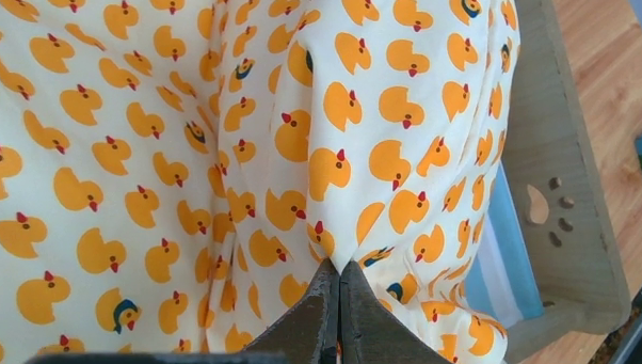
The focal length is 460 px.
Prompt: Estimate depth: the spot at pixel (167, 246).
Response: Close to 7.2 in.

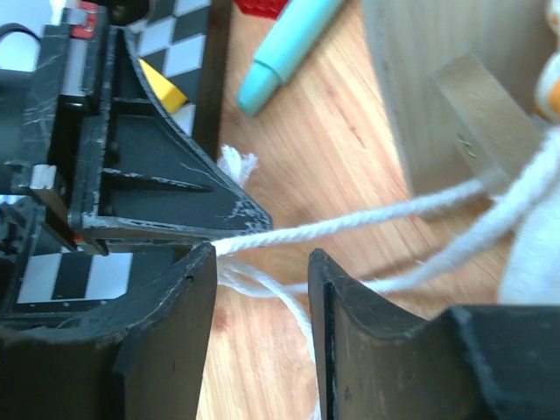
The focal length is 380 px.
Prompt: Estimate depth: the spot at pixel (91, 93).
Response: Close to 5.9 in.

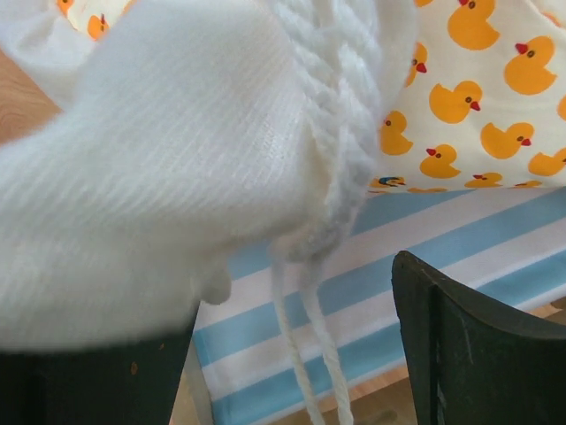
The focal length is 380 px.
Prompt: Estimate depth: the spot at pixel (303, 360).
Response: Close to 8.6 in.

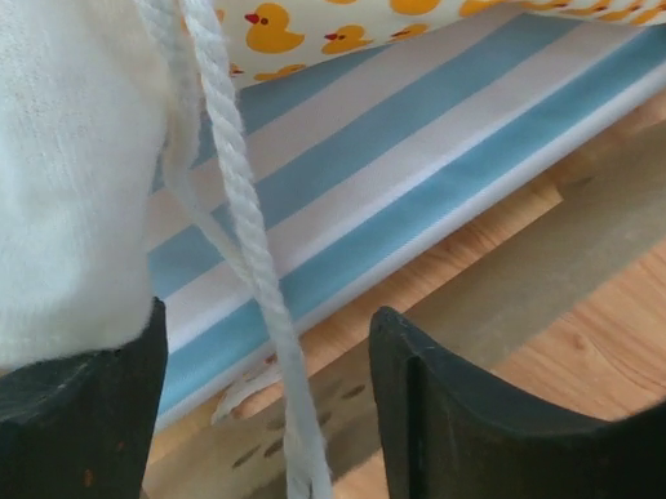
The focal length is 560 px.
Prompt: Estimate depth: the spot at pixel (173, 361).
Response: Close to 8.2 in.

